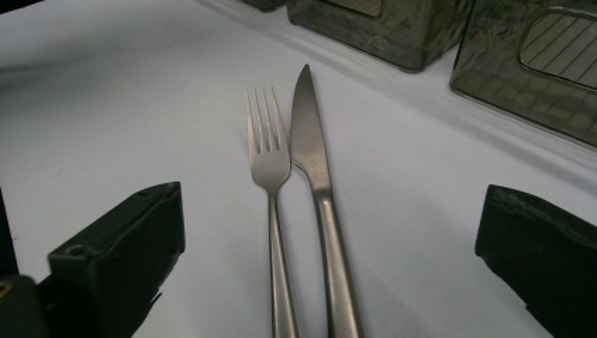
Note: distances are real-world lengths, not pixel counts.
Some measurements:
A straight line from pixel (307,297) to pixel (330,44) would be 20.7 cm long.
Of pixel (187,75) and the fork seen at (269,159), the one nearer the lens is the fork seen at (269,159).
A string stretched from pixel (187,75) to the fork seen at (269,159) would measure 13.1 cm.
